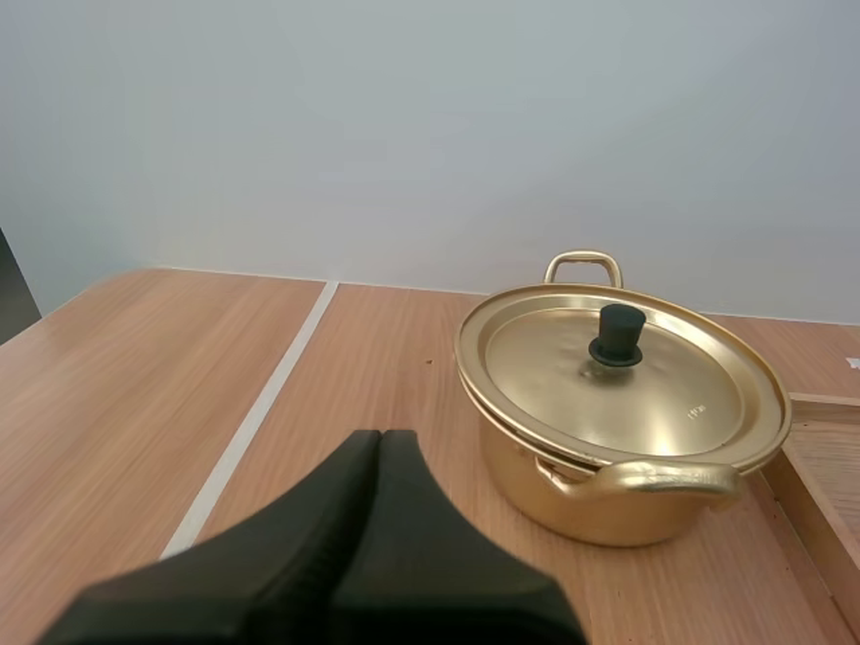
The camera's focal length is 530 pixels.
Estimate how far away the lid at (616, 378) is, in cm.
28.0
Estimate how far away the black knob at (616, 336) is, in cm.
27.8
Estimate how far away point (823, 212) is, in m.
0.427
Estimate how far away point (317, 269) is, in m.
0.505
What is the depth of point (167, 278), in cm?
50.0
